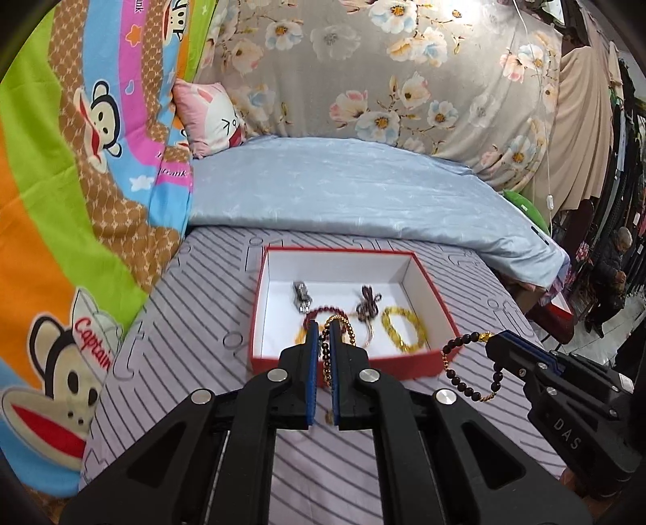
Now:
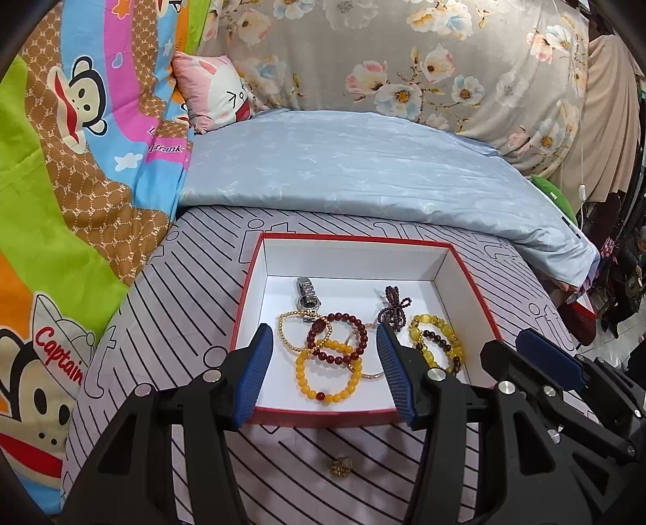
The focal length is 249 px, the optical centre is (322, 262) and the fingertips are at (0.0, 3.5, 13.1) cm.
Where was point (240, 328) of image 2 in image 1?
[256, 320]
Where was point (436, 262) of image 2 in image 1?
[402, 268]
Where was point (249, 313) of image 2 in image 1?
[260, 308]
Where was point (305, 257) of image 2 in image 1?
[299, 266]
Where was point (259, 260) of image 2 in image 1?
[265, 268]
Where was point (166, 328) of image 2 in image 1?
[188, 320]
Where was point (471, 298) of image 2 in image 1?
[430, 295]
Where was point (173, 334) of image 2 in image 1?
[195, 325]
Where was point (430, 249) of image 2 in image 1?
[396, 258]
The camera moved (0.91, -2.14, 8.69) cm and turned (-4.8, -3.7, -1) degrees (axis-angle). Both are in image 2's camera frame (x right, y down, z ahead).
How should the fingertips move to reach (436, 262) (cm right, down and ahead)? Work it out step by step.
Same point in image 1: (402, 268)
Lens distortion: too large to triangulate
Depth by eye ≈ 29.5 cm
Right of the camera ≈ 14.5 cm
Down from the camera ≈ 0.0 cm
Offset = (right, down, depth) − fingertips = (14.5, 0.0, 29.5) − (0.0, 3.5, 13.1) = (14.5, -3.5, 16.4) cm
Between the fingers? no
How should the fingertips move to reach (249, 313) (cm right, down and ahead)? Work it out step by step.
Same point in image 1: (260, 308)
Lens distortion: small
Without the rotation = (260, 308) rotated by (4.8, 3.7, 1) degrees = (277, 285)
Shift in x = 277 − 249 = 28 px
Pixels from centre = 277 − 322 = -45 px
Depth = (focal length × move right − pixels from centre × move ahead) / shift = (249 × 0.91 − (-45) × 8.69) / 28 = (226.59 − (-391.05)) / 28 = 617.64 / 28 = 22.1 cm
Right of the camera ≈ -6.8 cm
Down from the camera ≈ 4.8 cm
Offset = (right, down, depth) − fingertips = (-6.8, 4.8, 22.1) − (0.0, 3.5, 13.1) = (-6.8, 1.3, 9.0) cm
Between the fingers? no
